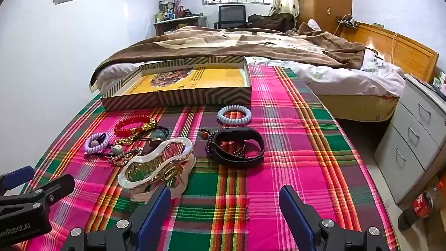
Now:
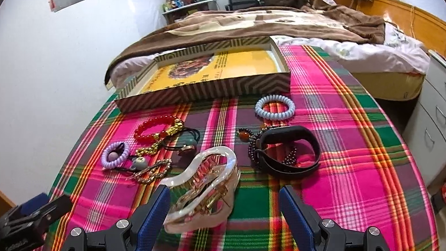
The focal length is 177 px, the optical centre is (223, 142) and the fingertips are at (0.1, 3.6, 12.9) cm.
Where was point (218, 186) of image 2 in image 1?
[176, 163]
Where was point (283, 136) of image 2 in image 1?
[233, 134]
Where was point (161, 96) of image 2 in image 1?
[141, 99]
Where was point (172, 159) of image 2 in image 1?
[144, 149]
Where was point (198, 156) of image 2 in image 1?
[163, 142]
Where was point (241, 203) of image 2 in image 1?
[194, 184]
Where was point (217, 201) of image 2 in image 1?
[174, 177]
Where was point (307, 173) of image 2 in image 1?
[250, 163]
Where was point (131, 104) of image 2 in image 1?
[114, 103]
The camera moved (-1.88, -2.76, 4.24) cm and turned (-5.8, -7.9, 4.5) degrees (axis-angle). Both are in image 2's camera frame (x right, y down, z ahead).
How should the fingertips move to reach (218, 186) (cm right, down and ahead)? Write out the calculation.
In image 1: (176, 163)
Lens distortion: small
Without the rotation = (176, 163) rotated by (5.8, 7.9, -4.5) degrees = (203, 147)
Parallax in y = 147 - 186 = -39 px
Pixels from centre = 147 - 142 = 5 px
Depth = (focal length * move down - pixels from centre * move ahead) / parallax = (177 * (-2.76) - 5 * 4.24) / (-39) = (-488.52 - 21.2) / (-39) = -509.72 / (-39) = 13.1 cm
Right of the camera = (x - centre x) * depth / focal length = (218 - 223) * 13.1 / 177 = -0.4 cm
Down from the camera = (y - centre y) * depth / focal length = (186 - 142) * 13.1 / 177 = 3.3 cm
Offset = (right, down, depth) - fingertips = (-0.4, 3.3, 13.1) - (0.1, 3.6, 12.9) = (-0.5, -0.3, 0.2) cm
Would closing now pinch that exact spot? yes
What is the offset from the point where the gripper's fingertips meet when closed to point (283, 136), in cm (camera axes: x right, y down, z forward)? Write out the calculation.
In image 1: (233, 134)
Lens distortion: too large to triangulate
Estimated depth ~ 17.1 cm
Right of the camera ~ 6.0 cm
Down from the camera ~ -0.6 cm
Offset = (right, down, depth) - fingertips = (6.0, -0.6, 17.1) - (0.1, 3.6, 12.9) = (5.9, -4.2, 4.2) cm
Would closing now pinch that exact spot? no
